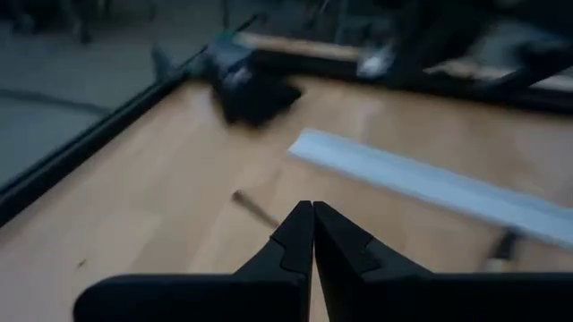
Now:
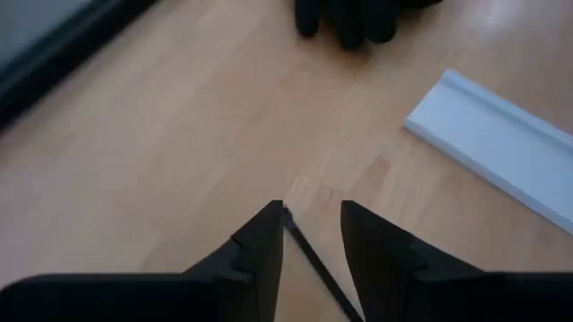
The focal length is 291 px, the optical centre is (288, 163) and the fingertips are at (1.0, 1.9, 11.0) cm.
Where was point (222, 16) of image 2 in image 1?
[179, 120]
